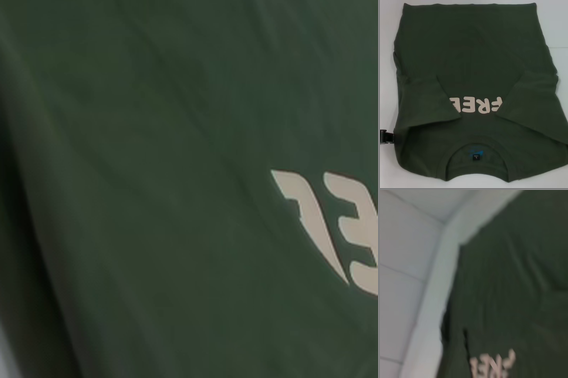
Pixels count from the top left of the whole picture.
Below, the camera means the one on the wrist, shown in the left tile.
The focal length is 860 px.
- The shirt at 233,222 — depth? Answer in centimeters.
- 30 cm
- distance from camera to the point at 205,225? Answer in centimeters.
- 29 cm
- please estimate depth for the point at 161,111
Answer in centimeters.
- 30 cm
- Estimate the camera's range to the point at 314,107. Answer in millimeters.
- 380 mm
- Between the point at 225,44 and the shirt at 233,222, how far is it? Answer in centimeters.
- 9 cm
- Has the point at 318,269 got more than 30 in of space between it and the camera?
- No
